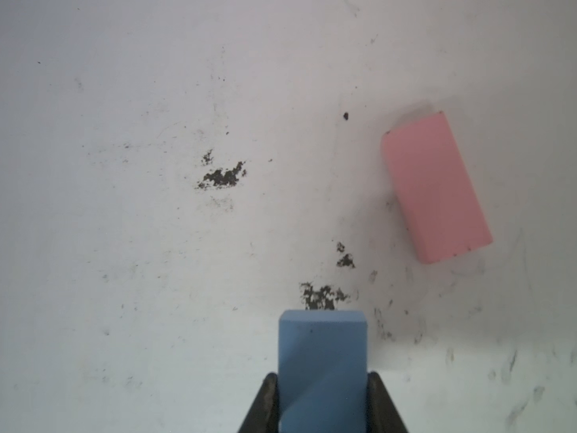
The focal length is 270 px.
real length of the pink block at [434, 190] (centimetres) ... 5.9
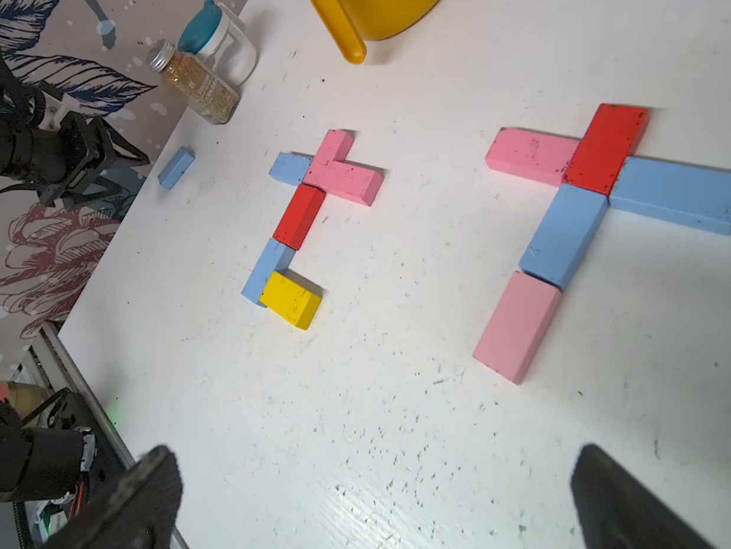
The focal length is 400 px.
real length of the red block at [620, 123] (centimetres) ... 6.0
